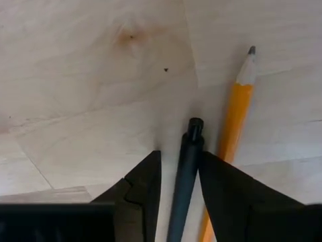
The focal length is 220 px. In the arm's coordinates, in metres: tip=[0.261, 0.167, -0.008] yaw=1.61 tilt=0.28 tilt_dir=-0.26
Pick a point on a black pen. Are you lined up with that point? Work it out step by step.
Black pen: at (184, 182)
Where the gripper would land: (179, 158)
Offset right in the image ~ 0.003 m
Offset up in the image ~ -0.007 m
Image right, in the arm's axes = (cos(yaw), sin(yaw)) = (cos(1.61), sin(1.61)) = (-0.039, 0.999)
Image up, in the arm's axes = (-sin(yaw), cos(yaw)) = (-0.999, -0.039)
Move = offset right * image right + offset up * image up = 0.003 * (-0.039, 0.999) + (-0.007) * (-0.999, -0.039) = (0.007, 0.003) m
Target = tip + move = (0.261, 0.167) + (0.007, 0.003) = (0.268, 0.170) m
Distance to move = sqrt(0.007**2 + 0.003**2) = 0.008 m
Lined up (within 0.02 m)? 0.008 < 0.02, so yes
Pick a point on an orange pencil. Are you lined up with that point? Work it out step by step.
Orange pencil: at (232, 121)
Where the gripper would land: (179, 158)
Offset right in the image ~ 0.020 m
Offset up in the image ~ 0.027 m
Image right, in the arm's axes = (cos(yaw), sin(yaw)) = (cos(1.61), sin(1.61)) = (-0.039, 0.999)
Image up, in the arm's axes = (-sin(yaw), cos(yaw)) = (-0.999, -0.039)
Move = offset right * image right + offset up * image up = 0.020 * (-0.039, 0.999) + 0.027 * (-0.999, -0.039) = (-0.028, 0.019) m
Target = tip + move = (0.261, 0.167) + (-0.028, 0.019) = (0.233, 0.186) m
Distance to move = sqrt((-0.028)**2 + 0.019**2) = 0.034 m
Lined up (within 0.02 m)? 0.034 >= 0.02, so no
